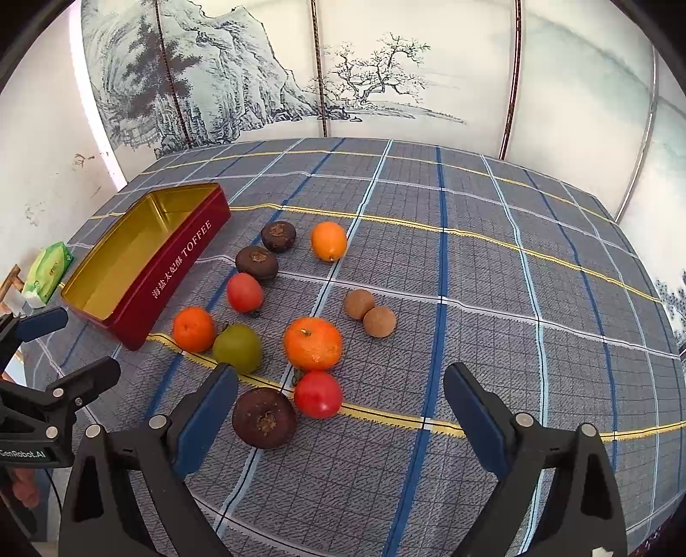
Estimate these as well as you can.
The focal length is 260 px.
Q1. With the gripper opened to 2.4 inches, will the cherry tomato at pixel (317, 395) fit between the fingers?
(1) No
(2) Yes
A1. 2

